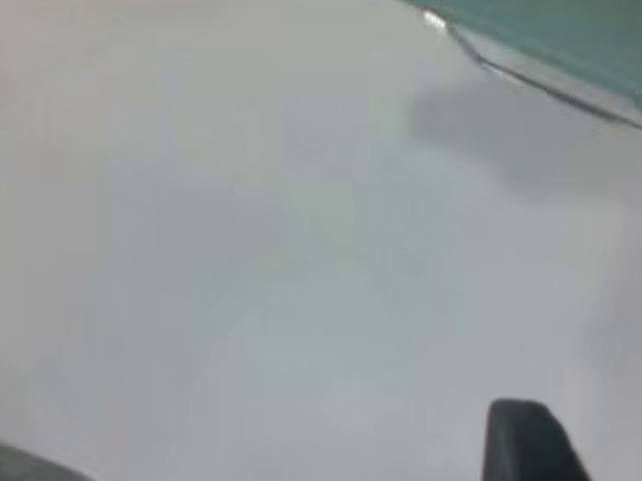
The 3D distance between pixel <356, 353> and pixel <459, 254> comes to 6.5 centimeters.
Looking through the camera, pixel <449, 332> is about 36.5 centimeters away.
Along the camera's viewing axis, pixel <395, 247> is 35.7 centimeters out.
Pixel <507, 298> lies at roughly 35.6 centimeters from the camera.
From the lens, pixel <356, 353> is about 37.5 centimeters away.
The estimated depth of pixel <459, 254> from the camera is 35.3 centimeters.
